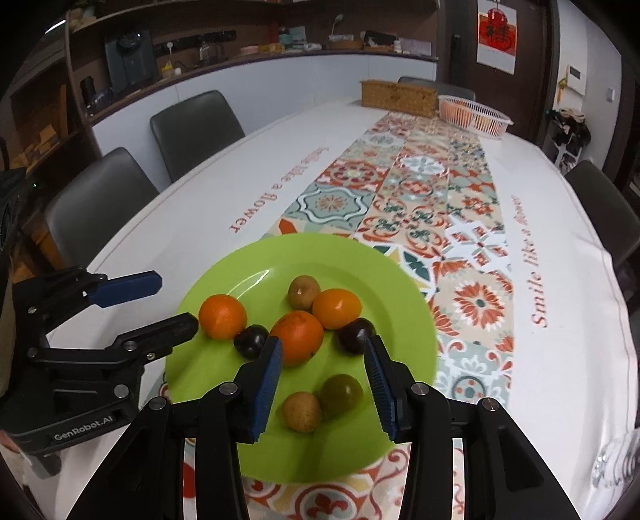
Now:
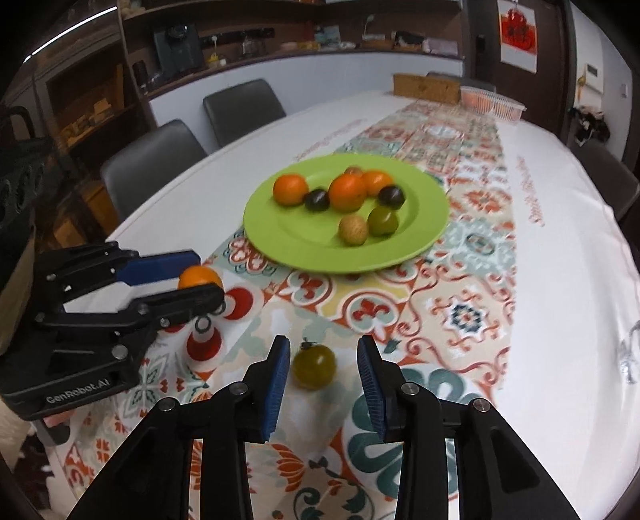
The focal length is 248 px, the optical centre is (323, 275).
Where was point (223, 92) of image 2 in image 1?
[173, 109]
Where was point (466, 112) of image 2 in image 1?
[446, 127]
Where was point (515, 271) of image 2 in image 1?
hidden
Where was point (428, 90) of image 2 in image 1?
[402, 100]
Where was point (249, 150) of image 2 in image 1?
[184, 203]
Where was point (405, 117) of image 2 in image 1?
[375, 141]
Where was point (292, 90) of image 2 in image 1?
[251, 99]
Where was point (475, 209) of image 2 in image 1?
[469, 325]
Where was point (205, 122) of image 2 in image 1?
[152, 145]
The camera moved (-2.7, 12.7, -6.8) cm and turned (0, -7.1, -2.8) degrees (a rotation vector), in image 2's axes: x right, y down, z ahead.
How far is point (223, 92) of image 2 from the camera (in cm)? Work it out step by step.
Same point in image 1: (173, 109)
Lens distortion: too large to triangulate
Estimated depth: about 77.0 cm
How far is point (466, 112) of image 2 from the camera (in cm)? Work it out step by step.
Same point in image 1: (446, 127)
Lens distortion: too large to triangulate
Estimated depth: about 57.0 cm
